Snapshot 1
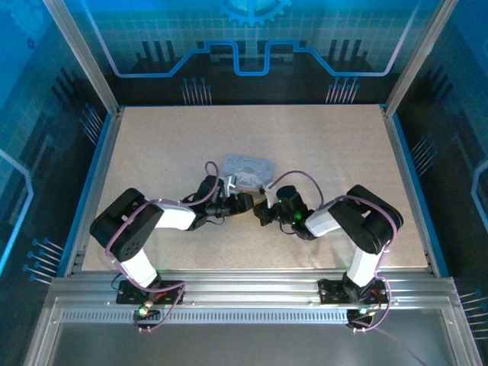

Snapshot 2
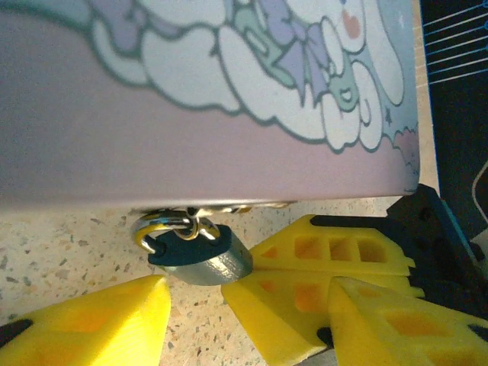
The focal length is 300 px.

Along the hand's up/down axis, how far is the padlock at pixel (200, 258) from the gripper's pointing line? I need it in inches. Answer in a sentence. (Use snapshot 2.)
The tool-frame vertical offset from the gripper line to the padlock at pixel (200, 258) comes out to 0.7 in up.
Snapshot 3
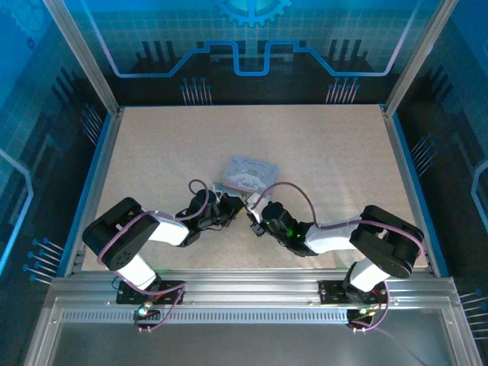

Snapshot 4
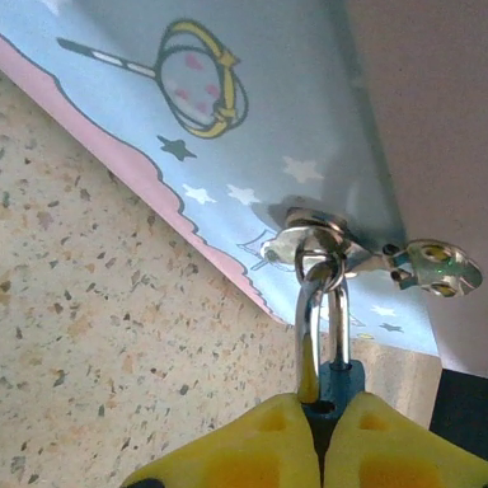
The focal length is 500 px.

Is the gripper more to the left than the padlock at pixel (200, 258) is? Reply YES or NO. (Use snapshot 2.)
NO.
